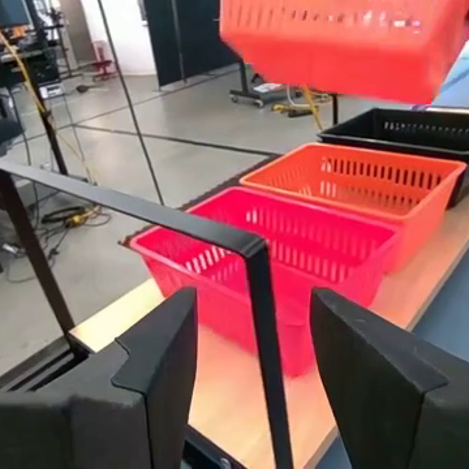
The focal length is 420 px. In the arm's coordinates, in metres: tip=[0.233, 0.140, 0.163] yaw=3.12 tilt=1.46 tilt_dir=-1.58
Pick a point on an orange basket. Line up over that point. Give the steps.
Orange basket: pixel (390, 186)
Going straight down, the gripper lands: below the image
Error right in the image ≈ 0.149 m
Error up in the image ≈ 0.301 m
Image right, in the arm's axes = (cos(yaw), sin(yaw)) = (cos(3.12), sin(3.12)) = (-1.000, 0.022)
Image up, in the arm's axes = (-sin(yaw), cos(yaw)) = (-0.022, -1.000)
Move = error right * image right + error up * image up = 0.149 * (-1.000, 0.022) + 0.301 * (-0.022, -1.000) = (-0.156, -0.298) m
Target = tip + move = (0.233, 0.140) + (-0.156, -0.298) = (0.077, -0.158) m
Distance to move = sqrt((-0.156)^2 + (-0.298)^2) = 0.336 m
Lined up to begin with (within 0.02 m)? 0.336 >= 0.02, so no
